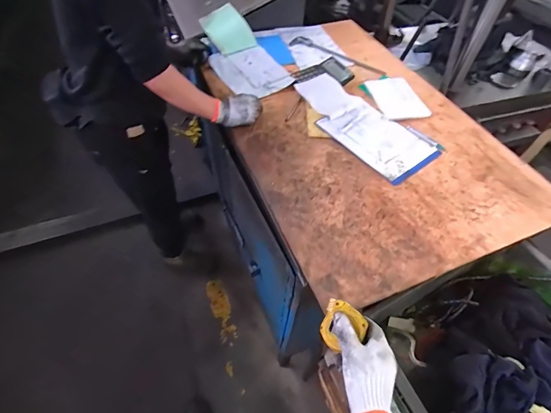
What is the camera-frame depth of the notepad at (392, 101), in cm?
114.7
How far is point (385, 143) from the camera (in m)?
0.983
